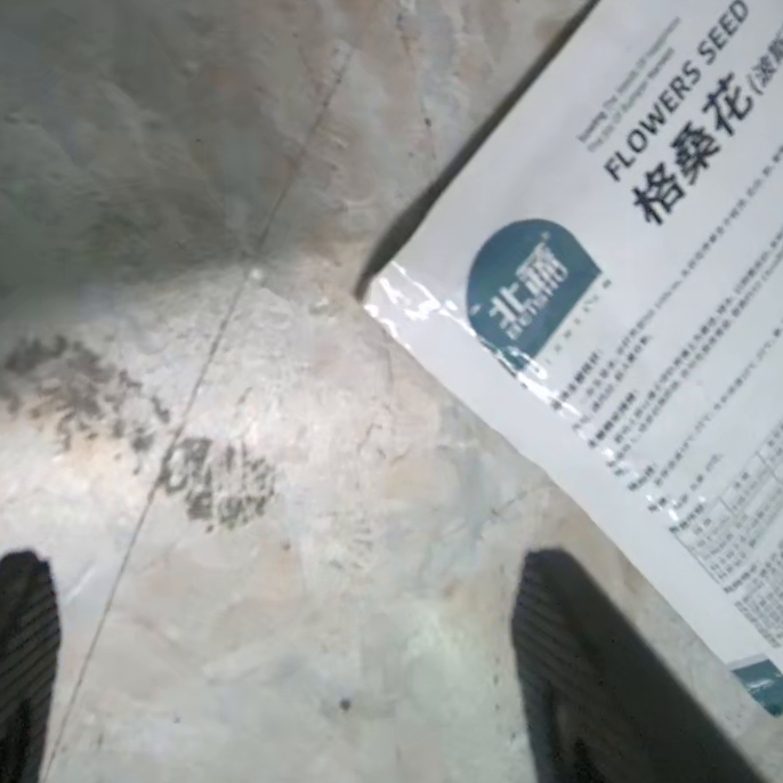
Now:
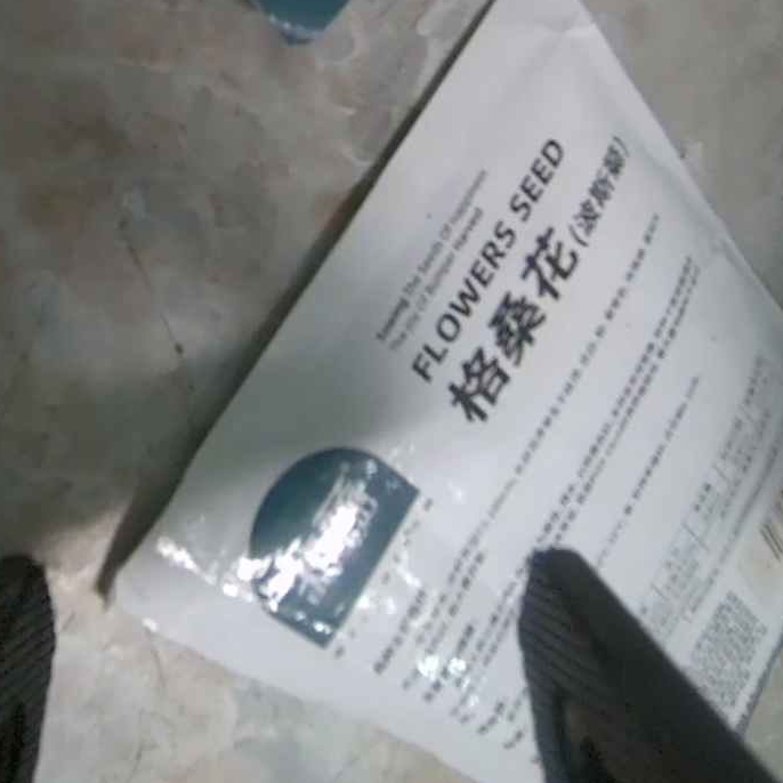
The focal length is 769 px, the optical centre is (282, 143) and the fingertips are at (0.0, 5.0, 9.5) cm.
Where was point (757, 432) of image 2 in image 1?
out of view
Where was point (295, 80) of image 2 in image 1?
out of view
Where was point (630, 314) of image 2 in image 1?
out of view
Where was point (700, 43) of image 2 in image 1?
out of view
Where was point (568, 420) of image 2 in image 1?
[731, 241]
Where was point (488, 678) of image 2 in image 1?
[642, 443]
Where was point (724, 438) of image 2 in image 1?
out of view
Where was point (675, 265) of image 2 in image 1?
out of view
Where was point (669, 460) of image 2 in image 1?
out of view
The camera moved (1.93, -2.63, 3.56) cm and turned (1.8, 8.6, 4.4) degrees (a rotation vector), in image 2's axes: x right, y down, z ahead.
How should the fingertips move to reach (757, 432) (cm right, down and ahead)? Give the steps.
In image 1: out of view, so can't triangulate
Depth: about 16.6 cm
Right of the camera: about 10.3 cm
Down from the camera: about 5.8 cm
Offset = (right, down, depth) - fingertips = (10.3, 5.8, 16.6) - (0.0, 5.0, 9.5) = (10.3, 0.8, 7.1) cm
Is that point where the fingertips would close? no
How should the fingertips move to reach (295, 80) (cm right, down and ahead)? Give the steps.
In image 1: out of view, so can't triangulate
Depth: about 10.8 cm
Right of the camera = (x - centre x) * depth / focal length = (295 - 282) * 10.8 / 769 = 0.2 cm
Down from the camera = (y - centre y) * depth / focal length = (80 - 143) * 10.8 / 769 = -0.9 cm
Offset = (right, down, depth) - fingertips = (0.2, -0.9, 10.8) - (0.0, 5.0, 9.5) = (0.2, -5.9, 1.3) cm
Is that point where the fingertips would close? no
